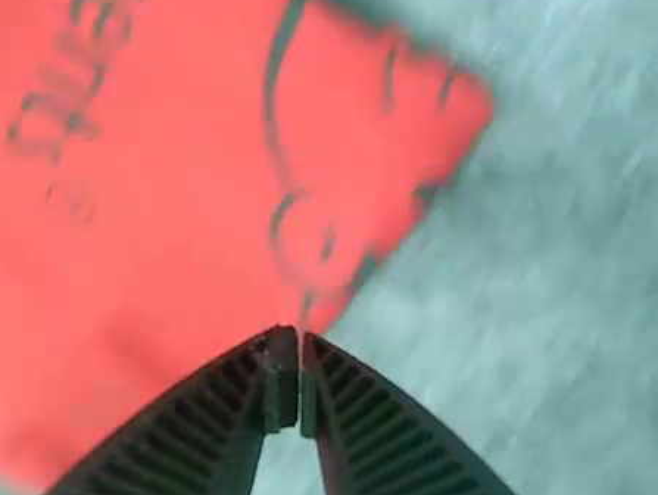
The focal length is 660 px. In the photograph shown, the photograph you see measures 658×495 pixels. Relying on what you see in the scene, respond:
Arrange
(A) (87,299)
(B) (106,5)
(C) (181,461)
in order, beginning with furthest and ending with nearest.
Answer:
1. (A) (87,299)
2. (B) (106,5)
3. (C) (181,461)

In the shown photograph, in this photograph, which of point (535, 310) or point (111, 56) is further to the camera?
point (535, 310)

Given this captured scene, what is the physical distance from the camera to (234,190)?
0.168 meters

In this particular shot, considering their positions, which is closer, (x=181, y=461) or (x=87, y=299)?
(x=181, y=461)

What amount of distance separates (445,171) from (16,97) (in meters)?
0.105

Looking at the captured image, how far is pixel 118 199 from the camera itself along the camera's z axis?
0.555ft

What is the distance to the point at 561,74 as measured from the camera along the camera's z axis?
0.157 m

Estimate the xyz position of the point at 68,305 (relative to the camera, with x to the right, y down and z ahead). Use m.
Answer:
(-0.070, 0.016, 0.181)

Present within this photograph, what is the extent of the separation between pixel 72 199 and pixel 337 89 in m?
0.072

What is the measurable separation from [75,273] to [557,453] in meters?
0.148

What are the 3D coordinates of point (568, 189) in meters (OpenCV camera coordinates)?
(0.061, -0.015, 0.168)

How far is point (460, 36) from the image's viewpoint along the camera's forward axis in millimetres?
154

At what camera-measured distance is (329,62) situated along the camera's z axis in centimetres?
15.6

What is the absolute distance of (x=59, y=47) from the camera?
0.510 feet

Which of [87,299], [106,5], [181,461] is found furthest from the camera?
[87,299]

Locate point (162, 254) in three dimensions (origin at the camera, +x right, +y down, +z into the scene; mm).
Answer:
(-44, 2, 175)

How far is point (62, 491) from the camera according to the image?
87mm

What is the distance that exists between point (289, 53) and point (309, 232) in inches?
1.77

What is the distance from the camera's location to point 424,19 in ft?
0.502

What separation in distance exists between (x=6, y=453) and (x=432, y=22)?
0.561 feet

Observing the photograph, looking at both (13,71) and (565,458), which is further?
(565,458)

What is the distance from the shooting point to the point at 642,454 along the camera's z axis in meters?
0.199
